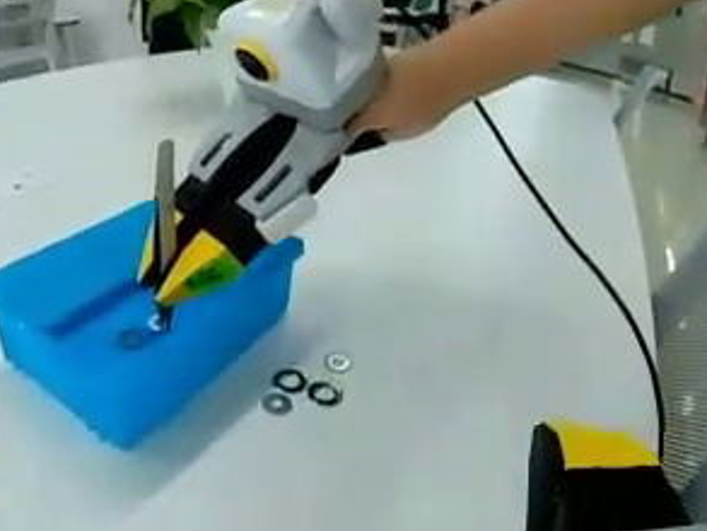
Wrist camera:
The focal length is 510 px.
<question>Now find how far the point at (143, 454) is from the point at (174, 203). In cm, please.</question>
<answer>About 13.9 centimetres, straight-line.</answer>
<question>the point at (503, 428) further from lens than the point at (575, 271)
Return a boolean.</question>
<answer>false</answer>
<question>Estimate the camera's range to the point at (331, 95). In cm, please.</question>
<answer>Depth: 24.1 centimetres.</answer>
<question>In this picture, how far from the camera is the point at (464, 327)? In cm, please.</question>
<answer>Looks like 35.1 centimetres.</answer>
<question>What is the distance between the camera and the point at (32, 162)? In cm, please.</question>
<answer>About 49.7 centimetres.</answer>
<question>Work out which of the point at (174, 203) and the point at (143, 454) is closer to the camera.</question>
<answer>The point at (143, 454), by the look of it.</answer>
